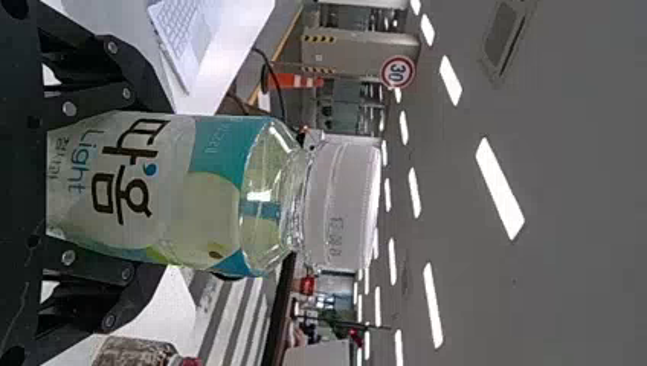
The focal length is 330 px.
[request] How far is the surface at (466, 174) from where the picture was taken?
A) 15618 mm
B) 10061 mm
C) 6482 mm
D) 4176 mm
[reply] D
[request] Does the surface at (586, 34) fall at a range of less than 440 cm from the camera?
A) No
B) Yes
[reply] B
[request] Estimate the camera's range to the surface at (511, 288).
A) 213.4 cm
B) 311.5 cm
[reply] B
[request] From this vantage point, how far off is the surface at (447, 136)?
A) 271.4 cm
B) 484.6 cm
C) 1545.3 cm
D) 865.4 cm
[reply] B
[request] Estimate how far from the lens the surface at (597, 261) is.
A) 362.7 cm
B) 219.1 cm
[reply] B
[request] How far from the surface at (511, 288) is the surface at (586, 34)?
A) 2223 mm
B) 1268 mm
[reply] A
